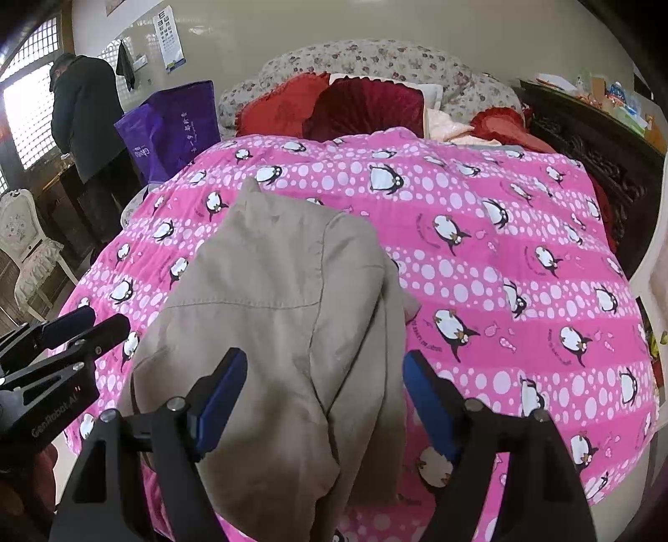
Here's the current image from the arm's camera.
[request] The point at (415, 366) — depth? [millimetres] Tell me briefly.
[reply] The point at (415, 366) sits about 99 millimeters away.
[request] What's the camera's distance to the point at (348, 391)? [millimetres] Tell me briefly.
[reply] The camera is 147 millimeters from the point at (348, 391).
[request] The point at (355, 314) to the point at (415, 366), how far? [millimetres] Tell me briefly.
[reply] Close to 71 millimeters.
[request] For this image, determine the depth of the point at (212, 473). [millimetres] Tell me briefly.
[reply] 91 millimeters, roughly.
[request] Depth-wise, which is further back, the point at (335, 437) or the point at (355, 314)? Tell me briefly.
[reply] the point at (355, 314)
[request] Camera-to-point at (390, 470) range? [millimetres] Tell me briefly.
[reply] The point at (390, 470) sits about 123 millimeters away.
